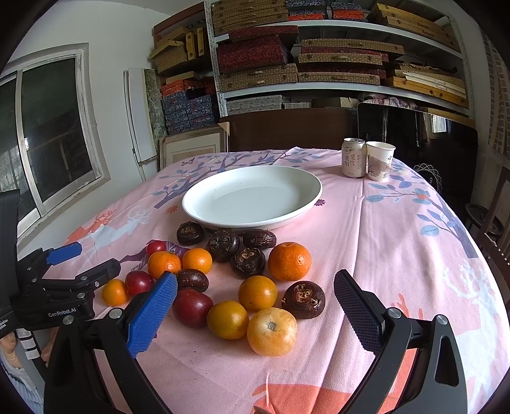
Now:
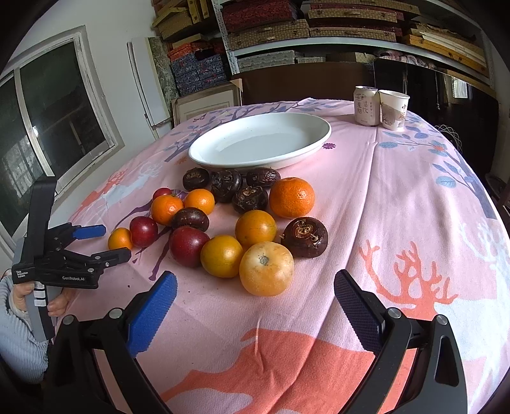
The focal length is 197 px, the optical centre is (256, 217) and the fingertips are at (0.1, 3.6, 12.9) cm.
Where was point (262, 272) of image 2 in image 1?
[272, 337]
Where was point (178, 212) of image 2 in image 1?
[179, 273]
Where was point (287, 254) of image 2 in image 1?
[292, 319]
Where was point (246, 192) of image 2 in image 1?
[245, 254]
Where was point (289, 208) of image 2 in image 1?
[289, 273]
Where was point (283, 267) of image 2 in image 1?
[290, 332]
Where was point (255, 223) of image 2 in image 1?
[259, 290]
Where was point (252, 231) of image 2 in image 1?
[257, 298]
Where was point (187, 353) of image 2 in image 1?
[200, 408]
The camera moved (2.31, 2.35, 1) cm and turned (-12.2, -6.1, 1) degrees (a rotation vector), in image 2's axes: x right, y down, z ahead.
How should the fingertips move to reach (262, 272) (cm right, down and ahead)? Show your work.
In image 1: (272, 337)
Lens distortion: large, but it mostly cancels out here
Without the rotation = (272, 337) rotated by (12.2, 6.1, -1) degrees = (292, 286)
Shift in x = 292 - 262 = 30 px
Pixels from centre = 292 - 256 = 36 px
Depth = (focal length * move right - pixels from centre * move ahead) / shift = (197 * 2.31 - 36 * 1) / 30 = (455.07 - 36) / 30 = 419.07 / 30 = 14.0 cm
Right of the camera = (x - centre x) * depth / focal length = (262 - 256) * 14.0 / 197 = 0.4 cm
Down from the camera = (y - centre y) * depth / focal length = (272 - 217) * 14.0 / 197 = 3.9 cm
From the fingertips = (right, down, depth) - fingertips = (0.4, 3.9, 14.0) - (0.1, 3.6, 12.9) = (0.3, 0.3, 1.1) cm
Between the fingers? maybe
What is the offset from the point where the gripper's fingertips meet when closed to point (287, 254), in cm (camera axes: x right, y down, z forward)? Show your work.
In image 1: (292, 319)
Lens distortion: too large to triangulate
Depth: about 14.1 cm
Right of the camera = (x - centre x) * depth / focal length = (287 - 256) * 14.1 / 197 = 2.2 cm
Down from the camera = (y - centre y) * depth / focal length = (254 - 217) * 14.1 / 197 = 2.6 cm
From the fingertips = (right, down, depth) - fingertips = (2.2, 2.6, 14.1) - (0.1, 3.6, 12.9) = (2.1, -1.0, 1.2) cm
Between the fingers? maybe
